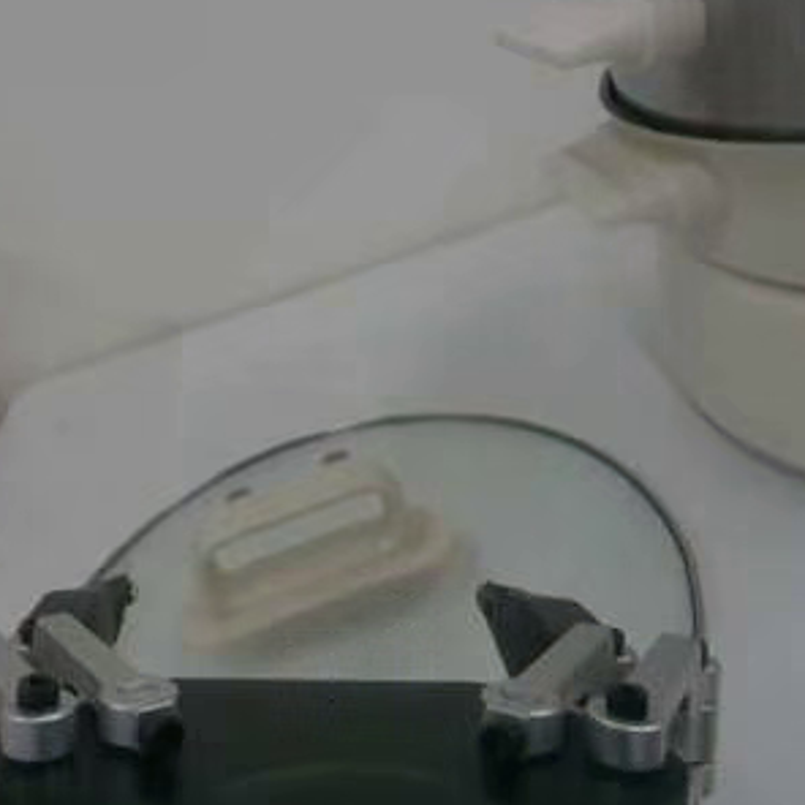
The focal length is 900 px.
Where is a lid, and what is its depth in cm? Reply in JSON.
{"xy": [308, 572], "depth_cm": 34.2}
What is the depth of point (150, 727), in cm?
14.7
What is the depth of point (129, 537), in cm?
47.6
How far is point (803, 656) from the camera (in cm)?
28.9
